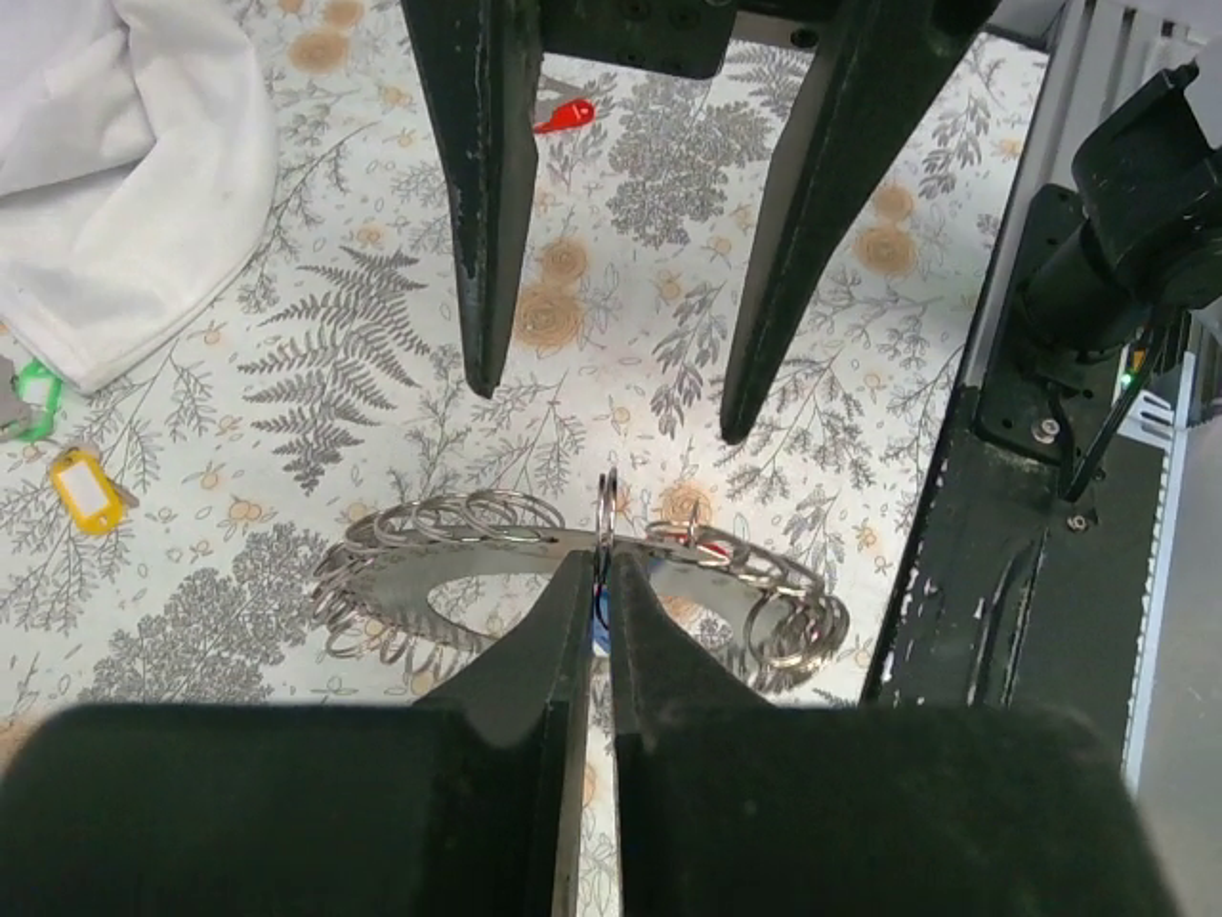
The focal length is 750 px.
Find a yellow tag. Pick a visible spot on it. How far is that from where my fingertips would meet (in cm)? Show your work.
Where the fingertips would meet: pixel (596, 561), depth ≈ 14.9 cm
Yellow tag: pixel (86, 491), depth ≈ 37.6 cm
Forward = object depth - fingertip depth = 37.6 - 14.9 = 22.7 cm
Right of the fingertips ≈ -26.7 cm
Down from the fingertips ≈ -0.6 cm
Total distance = √(forward² + right² + down²) = √(22.7² + (-26.7)² + (-0.6)²) = 35.1 cm
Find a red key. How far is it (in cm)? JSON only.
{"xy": [575, 113], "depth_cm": 49.5}
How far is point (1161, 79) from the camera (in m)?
0.322
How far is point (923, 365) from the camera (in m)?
0.438
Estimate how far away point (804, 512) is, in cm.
39.8
